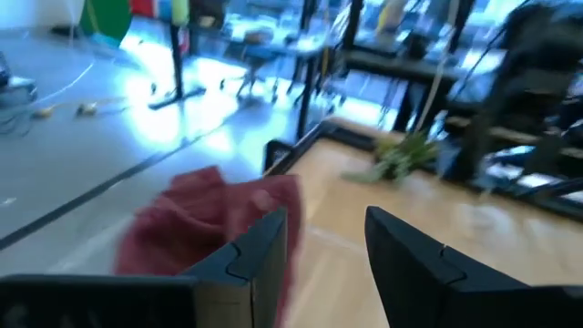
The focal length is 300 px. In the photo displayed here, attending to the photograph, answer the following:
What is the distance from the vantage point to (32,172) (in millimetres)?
1802

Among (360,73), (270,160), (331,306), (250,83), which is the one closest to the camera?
(331,306)

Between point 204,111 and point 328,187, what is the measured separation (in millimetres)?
2456

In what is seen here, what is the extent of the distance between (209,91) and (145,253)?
325.5cm

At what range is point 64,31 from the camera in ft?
13.000

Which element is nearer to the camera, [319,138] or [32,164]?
[319,138]

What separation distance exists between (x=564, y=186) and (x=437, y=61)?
62.6cm

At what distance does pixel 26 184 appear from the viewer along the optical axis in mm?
1716

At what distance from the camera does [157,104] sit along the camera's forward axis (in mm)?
2792

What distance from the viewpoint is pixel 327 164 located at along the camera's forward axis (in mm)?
689

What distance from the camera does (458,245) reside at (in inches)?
20.62

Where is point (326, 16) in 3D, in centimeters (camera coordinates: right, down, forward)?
(34.2, -158.3, 308.9)

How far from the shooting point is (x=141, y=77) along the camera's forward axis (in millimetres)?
3274

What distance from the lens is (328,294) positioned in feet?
1.344

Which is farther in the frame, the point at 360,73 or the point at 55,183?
the point at 55,183

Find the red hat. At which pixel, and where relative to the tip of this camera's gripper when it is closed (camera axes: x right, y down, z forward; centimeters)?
(196, 223), offset (-9.6, 3.1, 15.0)

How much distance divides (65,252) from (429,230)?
1599mm

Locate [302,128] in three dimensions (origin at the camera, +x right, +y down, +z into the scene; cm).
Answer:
(7.6, -33.2, 255.9)
